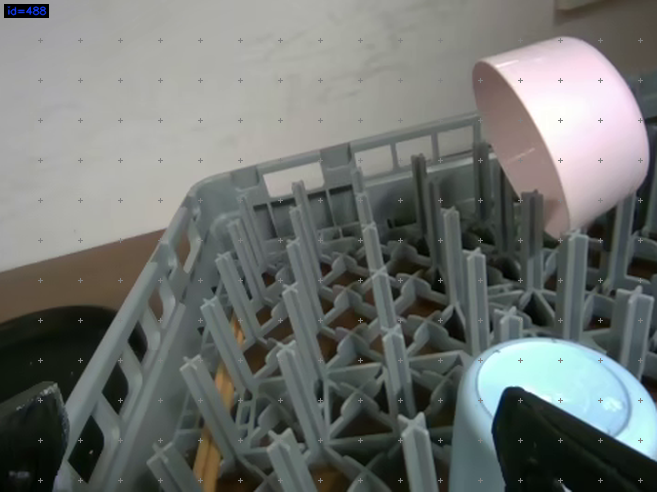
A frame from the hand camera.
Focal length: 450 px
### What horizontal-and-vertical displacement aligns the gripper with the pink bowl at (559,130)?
0.14 meters to the right; 0.03 meters up

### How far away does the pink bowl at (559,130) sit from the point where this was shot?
0.22 meters

